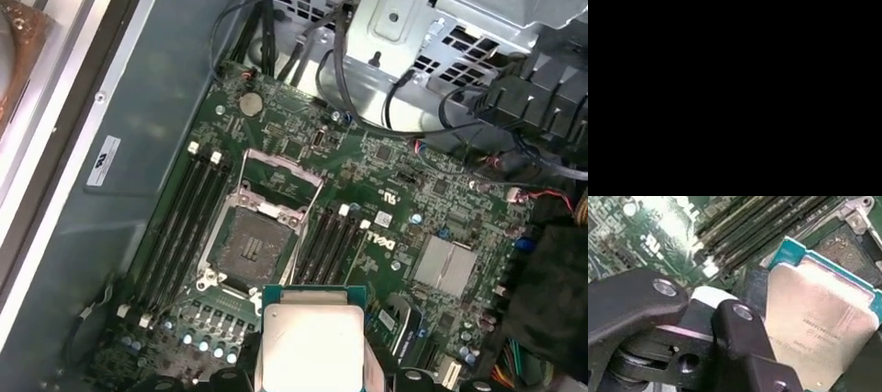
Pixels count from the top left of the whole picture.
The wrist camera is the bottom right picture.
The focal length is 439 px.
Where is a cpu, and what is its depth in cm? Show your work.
Location: (821, 317)
Edge pixels: (766, 282), (857, 353)
Apparent size = sqrt((857 - 766)**2 + (353 - 282)**2) = 115 px
Real size ~ 4.1 cm
Distance = focal length * real size / apparent size = 439 * 4.1 / 115 = 15.7 cm
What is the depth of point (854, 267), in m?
0.307
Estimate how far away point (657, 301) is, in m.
0.096
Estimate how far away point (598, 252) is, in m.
0.309
